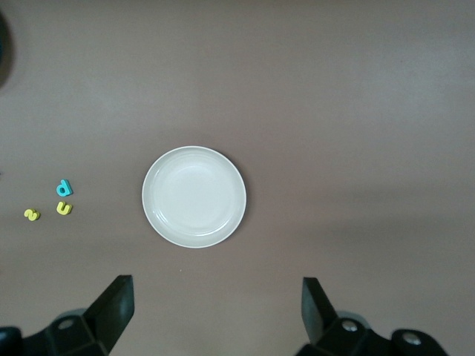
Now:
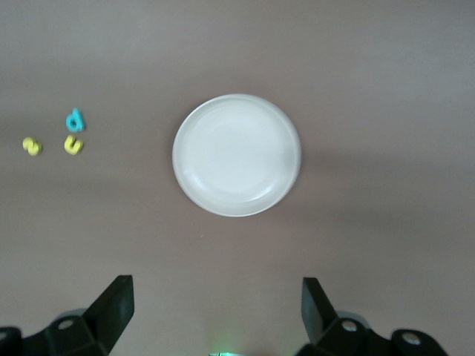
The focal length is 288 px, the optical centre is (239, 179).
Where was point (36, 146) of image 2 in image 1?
[35, 214]
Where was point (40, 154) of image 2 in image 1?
[39, 219]
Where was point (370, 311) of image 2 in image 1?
hidden
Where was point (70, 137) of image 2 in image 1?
[61, 202]
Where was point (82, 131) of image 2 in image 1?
[69, 196]
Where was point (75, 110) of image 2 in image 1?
[63, 180]
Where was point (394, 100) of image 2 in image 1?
[315, 128]
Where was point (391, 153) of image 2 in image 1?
[325, 172]
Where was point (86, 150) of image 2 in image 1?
[74, 210]
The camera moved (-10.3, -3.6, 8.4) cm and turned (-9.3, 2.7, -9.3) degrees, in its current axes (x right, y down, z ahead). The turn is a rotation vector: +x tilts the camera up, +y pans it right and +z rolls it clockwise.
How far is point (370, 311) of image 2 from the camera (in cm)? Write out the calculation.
In image 1: hidden, so can't triangulate
Depth by eye ≈ 56.7 cm
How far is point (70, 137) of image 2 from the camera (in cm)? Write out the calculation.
In image 1: (61, 202)
Lens distortion: small
Corrected for the turn = (61, 202) rotated by (9.3, -2.7, 9.3) degrees = (42, 124)
Disparity in x = 42 - 70 = -28 px
Pixels from centre = 42 - 239 = -197 px
Depth = (focal length * move right - pixels from centre * move ahead) / disparity = (288 * (-10.3) - (-197) * 8.4) / (-28) = (-2966.4 - (-1654.8)) / (-28) = -1311.6 / (-28) = 46.8 cm
